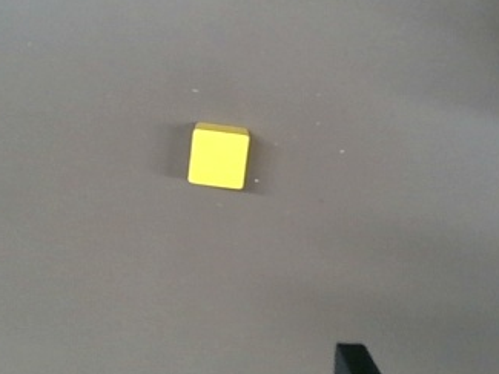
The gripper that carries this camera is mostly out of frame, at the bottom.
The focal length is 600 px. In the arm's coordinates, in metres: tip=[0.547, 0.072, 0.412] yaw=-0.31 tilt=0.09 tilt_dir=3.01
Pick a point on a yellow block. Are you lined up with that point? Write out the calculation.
Yellow block: at (220, 147)
Spot straight below the gripper: (224, 154)
Offset right in the image ≈ -0.004 m
Offset up in the image ≈ 0.005 m
Image right, in the arm's axes = (cos(yaw), sin(yaw)) = (cos(-0.31), sin(-0.31)) = (0.952, -0.305)
Image up, in the arm's axes = (-sin(yaw), cos(yaw)) = (0.305, 0.952)
Move = offset right * image right + offset up * image up = -0.004 * (0.952, -0.305) + 0.005 * (0.305, 0.952) = (-0.002, 0.006) m
Goal = tip + move = (0.547, 0.072) + (-0.002, 0.006) = (0.545, 0.078) m
Distance to move = sqrt((-0.002)^2 + 0.006^2) = 0.006 m
Lined up (within 0.02 m)? 0.006 < 0.02, so yes
